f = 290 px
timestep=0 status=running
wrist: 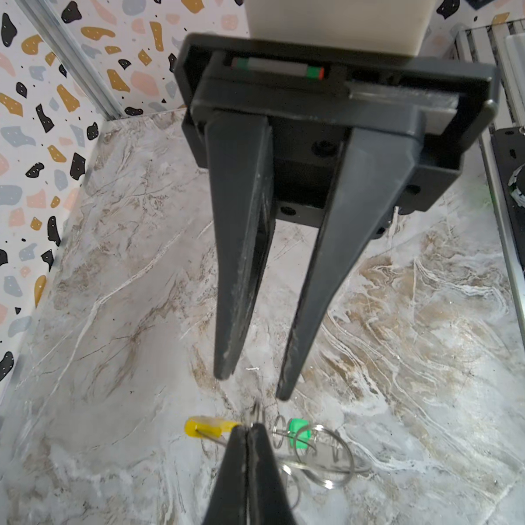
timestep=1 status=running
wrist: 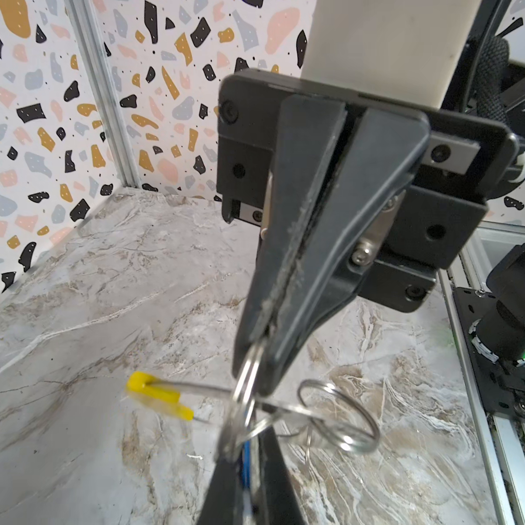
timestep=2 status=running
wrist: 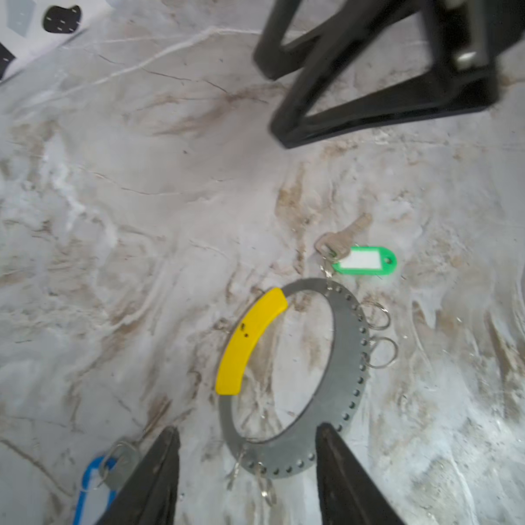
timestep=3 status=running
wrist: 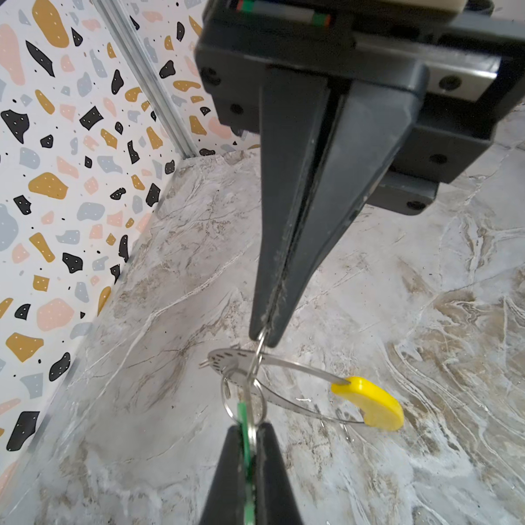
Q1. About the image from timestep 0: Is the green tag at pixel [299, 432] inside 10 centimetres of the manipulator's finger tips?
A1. No.

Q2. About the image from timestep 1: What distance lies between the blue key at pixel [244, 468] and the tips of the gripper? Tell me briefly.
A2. 1.7 centimetres away.

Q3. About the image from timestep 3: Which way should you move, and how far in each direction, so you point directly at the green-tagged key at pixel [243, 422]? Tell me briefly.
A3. Just 0.0 centimetres right and 1.0 centimetres up.

